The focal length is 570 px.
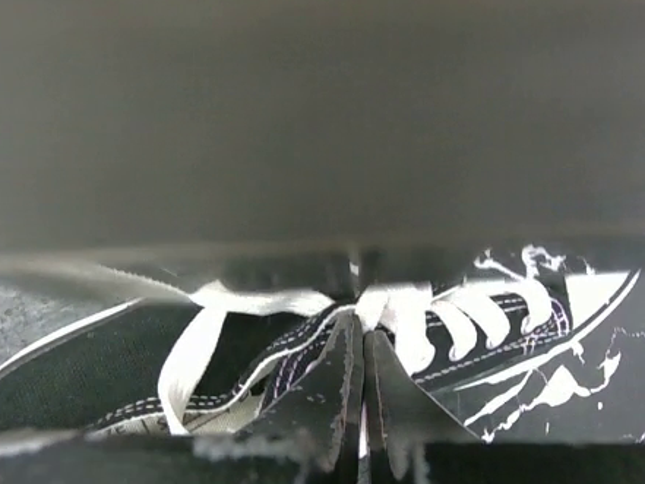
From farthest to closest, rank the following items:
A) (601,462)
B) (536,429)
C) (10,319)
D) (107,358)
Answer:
(536,429)
(10,319)
(107,358)
(601,462)

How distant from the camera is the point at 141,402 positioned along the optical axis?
0.16m

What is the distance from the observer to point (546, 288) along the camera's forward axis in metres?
0.19

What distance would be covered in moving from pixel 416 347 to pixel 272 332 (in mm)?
43

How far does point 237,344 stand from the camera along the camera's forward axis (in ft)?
0.56

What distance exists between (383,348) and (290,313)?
0.191 feet

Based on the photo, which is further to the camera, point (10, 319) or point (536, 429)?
point (536, 429)

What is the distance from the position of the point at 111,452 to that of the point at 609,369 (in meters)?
0.26

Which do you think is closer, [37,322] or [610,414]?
[37,322]

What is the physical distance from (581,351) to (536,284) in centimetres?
8.1

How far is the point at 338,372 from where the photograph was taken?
4.29 inches

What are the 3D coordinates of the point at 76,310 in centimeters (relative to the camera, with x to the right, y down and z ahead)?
(-8.5, 2.4, 20.6)

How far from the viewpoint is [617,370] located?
9.85 inches

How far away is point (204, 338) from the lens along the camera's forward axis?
163mm

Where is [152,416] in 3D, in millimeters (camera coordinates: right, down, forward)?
(-47, 48, 160)

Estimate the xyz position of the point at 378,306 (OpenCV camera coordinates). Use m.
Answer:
(0.016, 0.018, 0.158)

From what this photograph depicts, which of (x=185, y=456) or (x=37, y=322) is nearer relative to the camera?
(x=185, y=456)

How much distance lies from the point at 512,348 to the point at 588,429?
0.299 feet

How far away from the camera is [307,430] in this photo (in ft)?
0.27

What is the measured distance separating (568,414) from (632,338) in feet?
0.17

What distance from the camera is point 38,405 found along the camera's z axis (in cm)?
16.4

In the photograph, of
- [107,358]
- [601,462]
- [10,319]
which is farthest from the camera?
[10,319]

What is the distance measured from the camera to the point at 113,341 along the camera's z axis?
0.18 m
